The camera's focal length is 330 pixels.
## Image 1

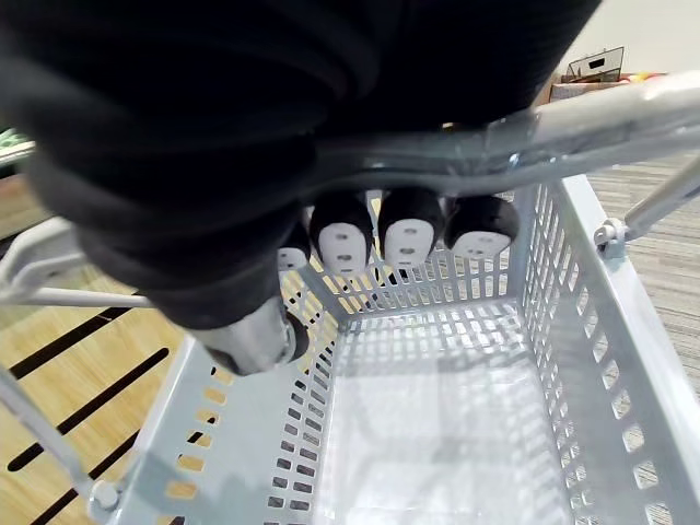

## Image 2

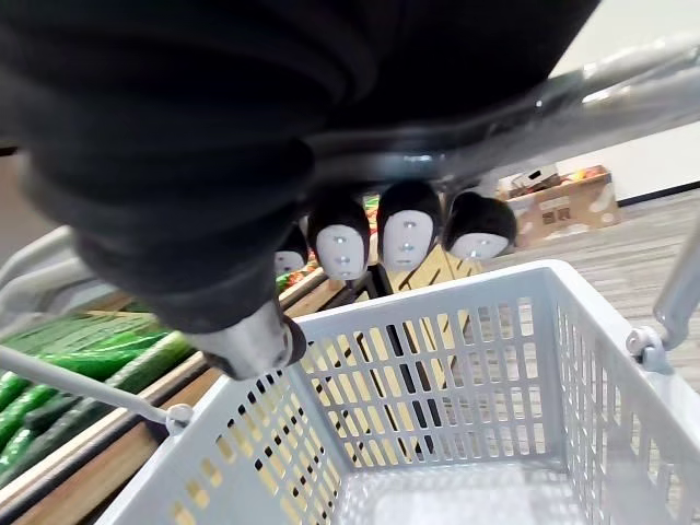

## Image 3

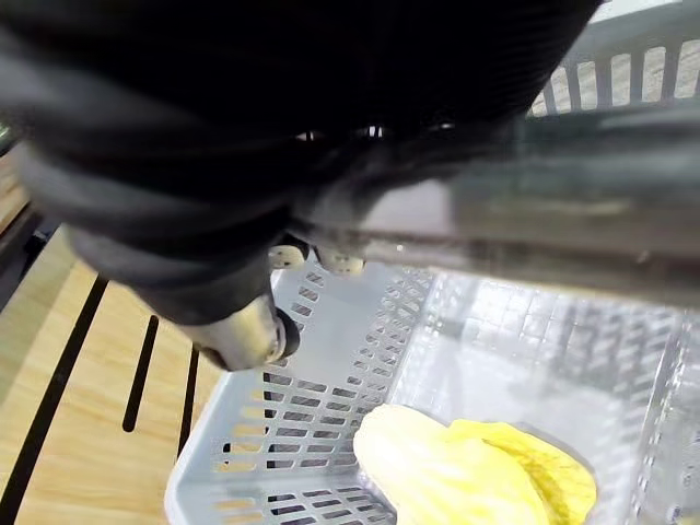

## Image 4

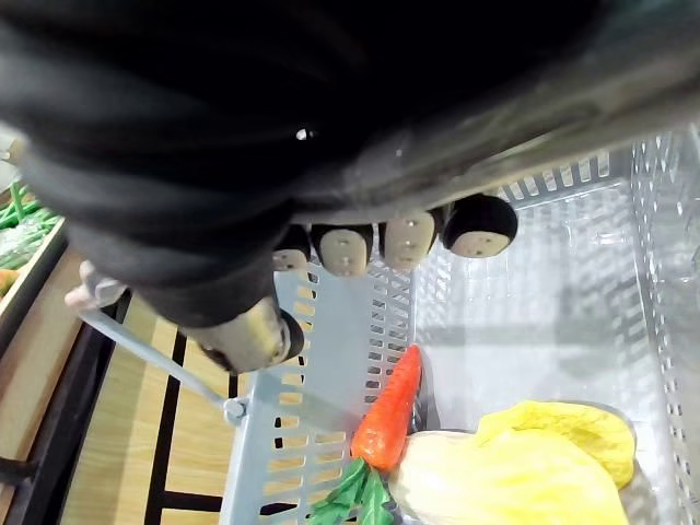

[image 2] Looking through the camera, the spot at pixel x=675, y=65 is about 65 mm away.
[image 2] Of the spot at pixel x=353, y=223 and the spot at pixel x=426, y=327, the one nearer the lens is the spot at pixel x=353, y=223.
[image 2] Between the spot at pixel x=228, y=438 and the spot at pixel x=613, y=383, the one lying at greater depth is the spot at pixel x=228, y=438.
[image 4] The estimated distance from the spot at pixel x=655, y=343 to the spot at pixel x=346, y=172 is 292 mm.
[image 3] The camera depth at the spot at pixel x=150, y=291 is 67 mm.
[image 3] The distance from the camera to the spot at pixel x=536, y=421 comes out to 279 mm.
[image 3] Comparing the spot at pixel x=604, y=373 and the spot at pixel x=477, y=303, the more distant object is the spot at pixel x=477, y=303.
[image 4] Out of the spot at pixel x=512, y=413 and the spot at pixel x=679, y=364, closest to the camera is the spot at pixel x=679, y=364.
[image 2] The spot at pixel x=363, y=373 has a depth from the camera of 332 mm.
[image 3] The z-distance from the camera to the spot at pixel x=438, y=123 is 69 mm.
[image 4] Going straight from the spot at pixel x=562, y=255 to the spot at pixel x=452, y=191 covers 298 mm.
